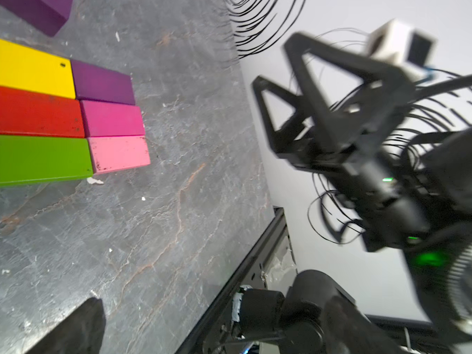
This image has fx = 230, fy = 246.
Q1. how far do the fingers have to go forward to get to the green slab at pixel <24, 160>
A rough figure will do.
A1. The axial distance from the jaws to the green slab at pixel <24, 160> is 8 cm.

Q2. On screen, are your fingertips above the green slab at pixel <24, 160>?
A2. Nope.

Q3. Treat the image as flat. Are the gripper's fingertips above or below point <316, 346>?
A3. In the image, the gripper's fingertips are above point <316, 346>.

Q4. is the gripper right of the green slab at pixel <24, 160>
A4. Yep.

